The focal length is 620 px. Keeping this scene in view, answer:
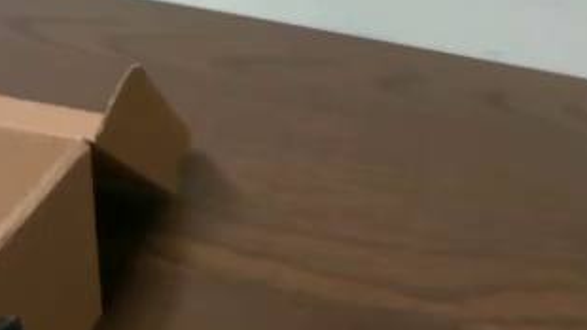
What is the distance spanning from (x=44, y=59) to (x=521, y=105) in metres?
0.40

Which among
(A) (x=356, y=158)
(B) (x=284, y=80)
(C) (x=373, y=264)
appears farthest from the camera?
(B) (x=284, y=80)

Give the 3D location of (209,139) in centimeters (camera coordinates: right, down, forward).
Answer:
(-5.8, -1.8, 42.9)

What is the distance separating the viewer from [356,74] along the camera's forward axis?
53.2 centimetres

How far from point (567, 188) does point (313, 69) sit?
22.9 cm

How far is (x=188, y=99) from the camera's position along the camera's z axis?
0.47 m

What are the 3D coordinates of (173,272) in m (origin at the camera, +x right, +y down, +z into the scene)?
(-0.062, 0.055, 0.326)

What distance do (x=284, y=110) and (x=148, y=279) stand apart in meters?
0.19

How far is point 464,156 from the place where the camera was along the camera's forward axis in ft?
1.47

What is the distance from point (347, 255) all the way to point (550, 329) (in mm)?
114

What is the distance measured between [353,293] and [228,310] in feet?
0.22

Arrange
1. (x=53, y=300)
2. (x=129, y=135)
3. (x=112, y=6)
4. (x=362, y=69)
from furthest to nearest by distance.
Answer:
(x=112, y=6)
(x=362, y=69)
(x=129, y=135)
(x=53, y=300)

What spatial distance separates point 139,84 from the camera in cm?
28.8

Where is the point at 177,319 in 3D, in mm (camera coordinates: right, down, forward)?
(-56, 74, 302)

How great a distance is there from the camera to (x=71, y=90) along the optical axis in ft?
1.50

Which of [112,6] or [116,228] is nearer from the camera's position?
[116,228]

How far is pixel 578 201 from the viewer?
0.41m

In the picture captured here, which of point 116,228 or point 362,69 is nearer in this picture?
point 116,228

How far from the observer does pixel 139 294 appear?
31.2 cm

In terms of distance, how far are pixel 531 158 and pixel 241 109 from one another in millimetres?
221

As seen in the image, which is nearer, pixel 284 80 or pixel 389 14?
pixel 284 80

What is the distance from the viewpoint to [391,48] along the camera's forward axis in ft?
1.92

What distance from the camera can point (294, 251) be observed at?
34.9 cm
